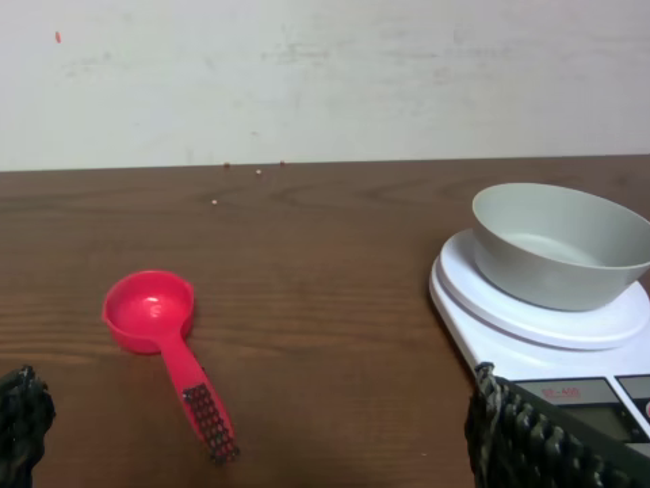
<question>How far does the bowl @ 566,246 sit from the gripper fingertips? Give it in mm. Format: JSON</question>
<answer>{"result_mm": 360}</answer>
<question>Report fingertip-to-scale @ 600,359 range. Give it in mm. Format: JSON</question>
<answer>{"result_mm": 291}</answer>
<question>What's the distance between the gripper's fingertips and the scoop @ 148,305? Give it in mm. Format: JSON</question>
<answer>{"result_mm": 265}</answer>
